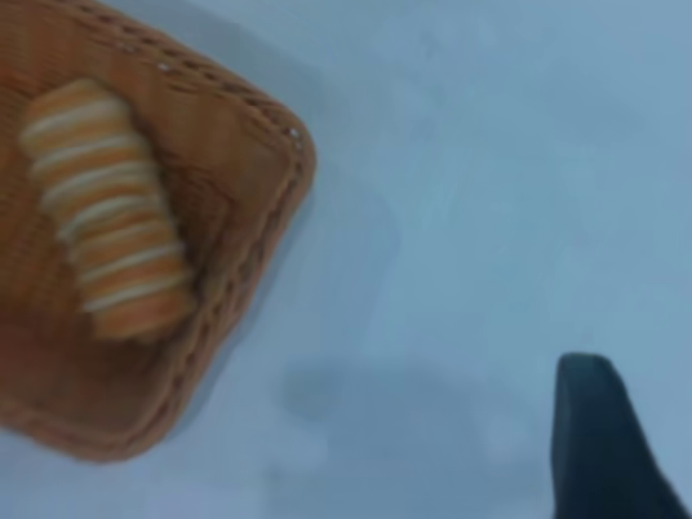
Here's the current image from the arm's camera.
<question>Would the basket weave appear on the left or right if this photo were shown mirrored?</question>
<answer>right</answer>
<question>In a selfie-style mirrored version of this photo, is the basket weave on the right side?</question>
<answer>yes</answer>
